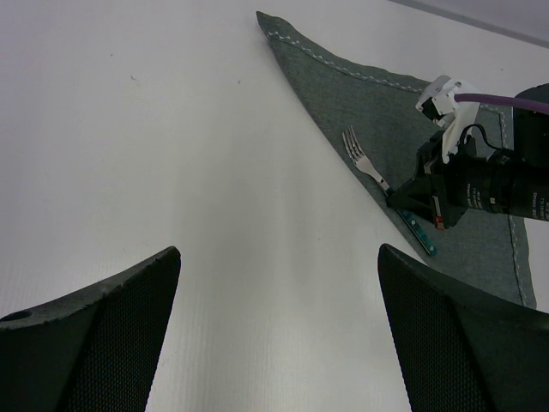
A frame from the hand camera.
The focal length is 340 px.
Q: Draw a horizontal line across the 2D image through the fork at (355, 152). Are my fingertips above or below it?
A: below
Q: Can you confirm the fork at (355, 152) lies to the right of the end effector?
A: yes
